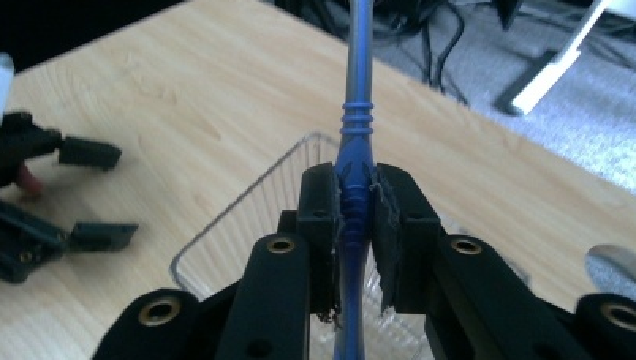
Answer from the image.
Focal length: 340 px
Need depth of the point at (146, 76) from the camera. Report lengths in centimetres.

That's 37 cm.

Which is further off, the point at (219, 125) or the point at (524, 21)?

The point at (524, 21) sits farther back.

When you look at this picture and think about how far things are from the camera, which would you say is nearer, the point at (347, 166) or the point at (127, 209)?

That would be the point at (347, 166).

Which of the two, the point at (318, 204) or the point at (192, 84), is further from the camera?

The farther one is the point at (192, 84).

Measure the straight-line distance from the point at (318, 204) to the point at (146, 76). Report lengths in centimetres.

Roughly 36 cm in a straight line.

